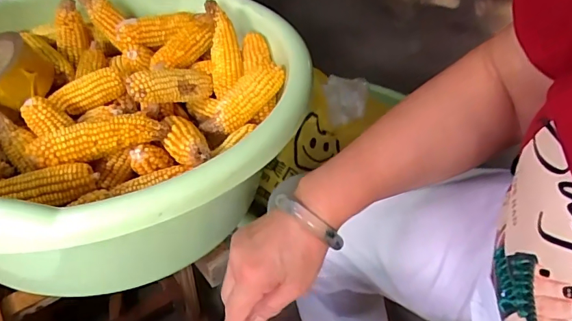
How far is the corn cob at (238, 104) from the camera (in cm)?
58.2
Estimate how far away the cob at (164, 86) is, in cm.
63.3
